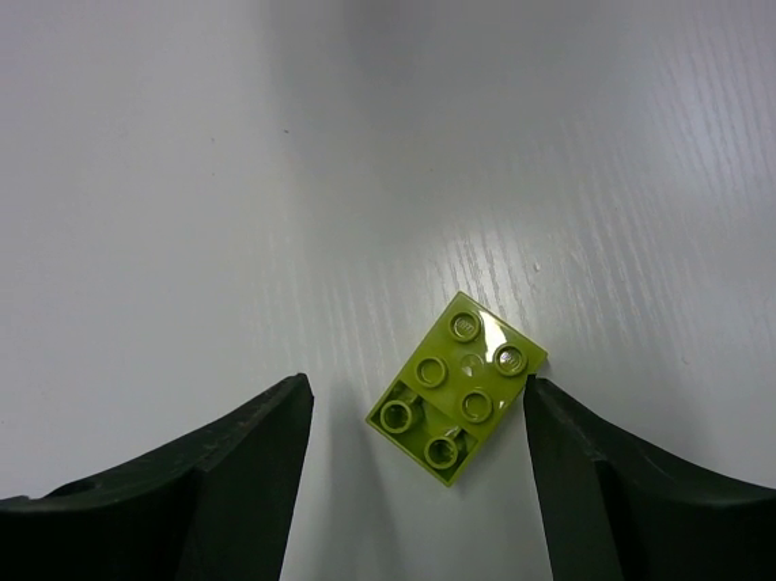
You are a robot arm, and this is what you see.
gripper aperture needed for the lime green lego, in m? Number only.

0.032

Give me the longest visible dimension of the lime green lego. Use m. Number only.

0.048

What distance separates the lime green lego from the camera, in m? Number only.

0.156

